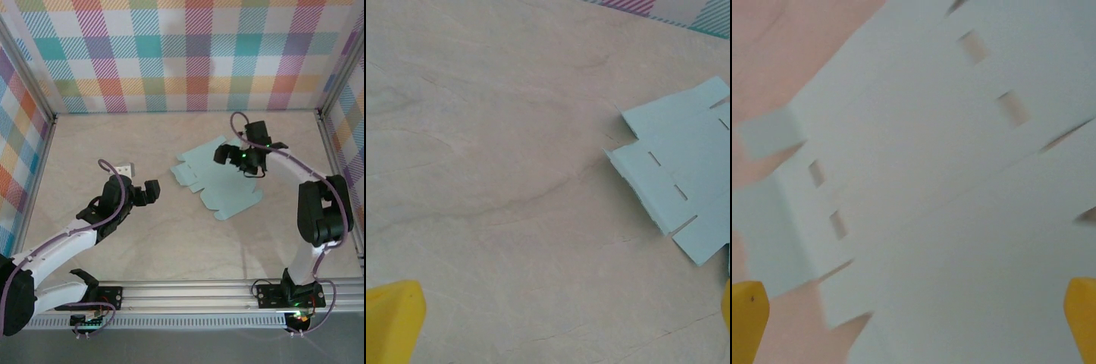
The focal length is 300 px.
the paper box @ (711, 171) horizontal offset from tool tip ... right: 17 centimeters
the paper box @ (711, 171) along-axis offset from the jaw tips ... 25 centimeters
